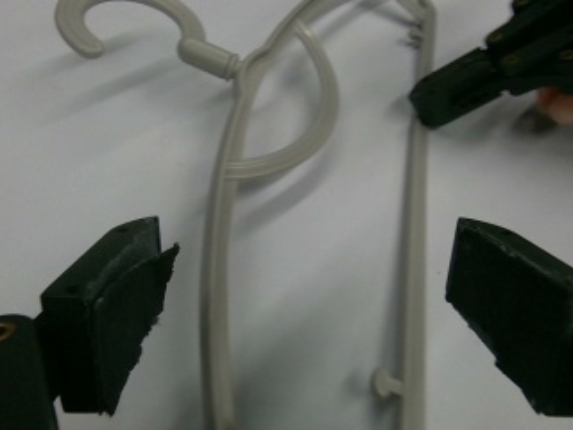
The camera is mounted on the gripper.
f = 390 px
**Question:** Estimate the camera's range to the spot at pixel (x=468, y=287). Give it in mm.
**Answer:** 92

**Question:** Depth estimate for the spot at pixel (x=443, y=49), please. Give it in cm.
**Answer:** 27.5

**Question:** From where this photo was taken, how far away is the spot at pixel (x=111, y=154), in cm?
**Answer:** 18.7

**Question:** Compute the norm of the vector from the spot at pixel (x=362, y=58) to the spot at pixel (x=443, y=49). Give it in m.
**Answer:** 0.063

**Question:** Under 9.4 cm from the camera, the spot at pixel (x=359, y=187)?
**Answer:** Nope

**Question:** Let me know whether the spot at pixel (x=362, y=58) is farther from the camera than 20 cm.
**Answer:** Yep

